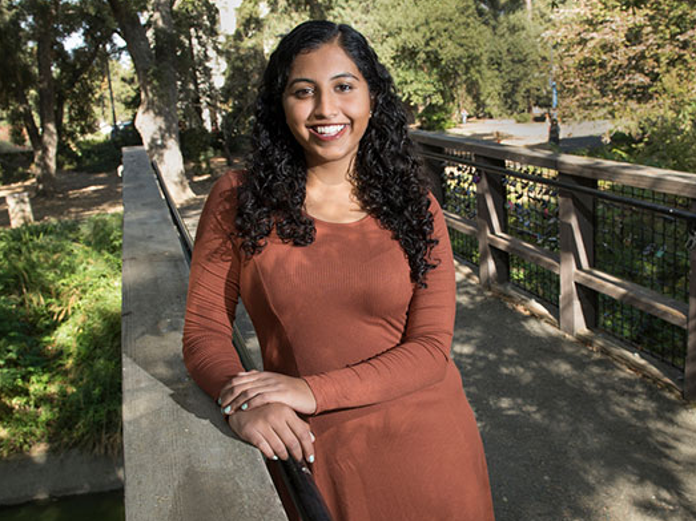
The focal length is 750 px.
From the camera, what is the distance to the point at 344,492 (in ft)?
5.33

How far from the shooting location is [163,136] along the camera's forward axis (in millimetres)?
17152

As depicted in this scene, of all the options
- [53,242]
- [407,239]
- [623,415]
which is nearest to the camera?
[407,239]

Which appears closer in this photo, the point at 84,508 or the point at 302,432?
the point at 302,432

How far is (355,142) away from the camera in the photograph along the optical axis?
177 centimetres

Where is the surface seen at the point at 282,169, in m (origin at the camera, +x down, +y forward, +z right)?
(-0.21, 1.77, -0.15)

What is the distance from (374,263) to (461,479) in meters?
0.53

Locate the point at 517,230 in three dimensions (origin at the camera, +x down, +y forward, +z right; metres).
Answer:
(-0.23, 5.57, 1.27)

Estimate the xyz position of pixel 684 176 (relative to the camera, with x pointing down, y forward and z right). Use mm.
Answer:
(-408, 3505, 1626)

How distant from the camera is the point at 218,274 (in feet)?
5.71

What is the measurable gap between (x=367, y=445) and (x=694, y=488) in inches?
76.9

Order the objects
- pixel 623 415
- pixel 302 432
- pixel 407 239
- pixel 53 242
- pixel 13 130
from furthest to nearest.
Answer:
1. pixel 13 130
2. pixel 53 242
3. pixel 623 415
4. pixel 407 239
5. pixel 302 432

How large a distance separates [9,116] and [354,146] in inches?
1223

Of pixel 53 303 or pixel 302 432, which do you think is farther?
pixel 53 303

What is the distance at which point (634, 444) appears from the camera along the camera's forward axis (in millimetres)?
3304

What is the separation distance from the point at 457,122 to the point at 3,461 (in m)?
29.7

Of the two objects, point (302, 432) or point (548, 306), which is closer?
point (302, 432)

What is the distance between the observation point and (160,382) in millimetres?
1649

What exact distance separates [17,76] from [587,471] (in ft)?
77.0

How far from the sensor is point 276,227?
168 cm

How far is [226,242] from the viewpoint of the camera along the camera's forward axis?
1.73 meters

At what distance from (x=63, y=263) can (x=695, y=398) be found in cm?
628

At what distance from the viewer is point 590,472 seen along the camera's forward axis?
3.16 m
